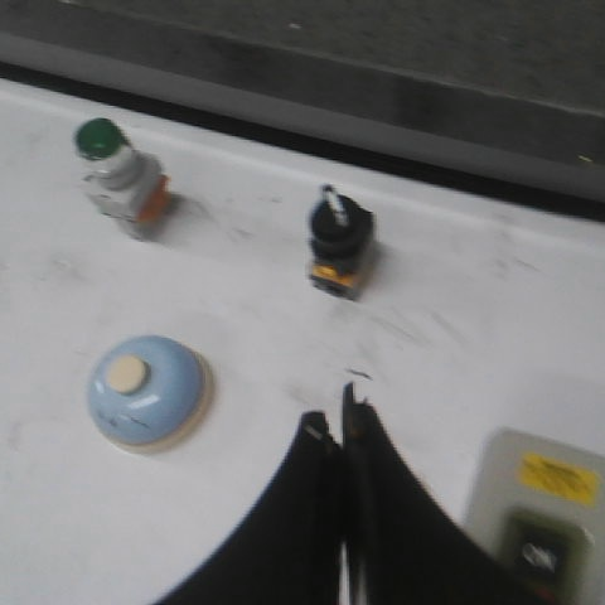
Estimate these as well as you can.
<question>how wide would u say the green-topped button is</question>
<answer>Roughly 25 mm</answer>
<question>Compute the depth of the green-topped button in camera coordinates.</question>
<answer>Roughly 325 mm</answer>
